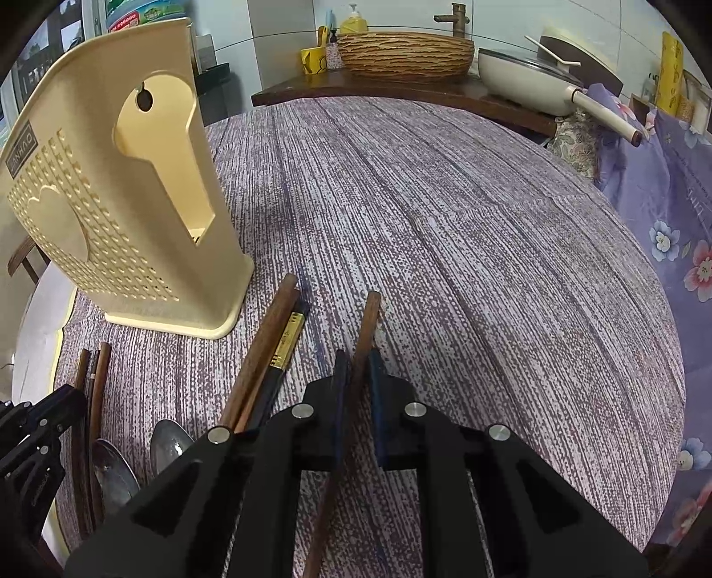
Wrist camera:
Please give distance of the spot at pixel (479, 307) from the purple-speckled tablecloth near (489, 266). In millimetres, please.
Roughly 35 millimetres in a straight line.
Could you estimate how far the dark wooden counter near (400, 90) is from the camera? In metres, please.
It's 0.491 metres away.
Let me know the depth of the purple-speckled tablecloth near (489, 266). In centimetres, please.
Approximately 16.2 centimetres.
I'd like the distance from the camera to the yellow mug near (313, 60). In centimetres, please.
The depth is 68.9 centimetres.
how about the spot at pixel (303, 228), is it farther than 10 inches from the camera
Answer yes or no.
No.
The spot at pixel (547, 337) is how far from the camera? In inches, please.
About 5.0 inches.
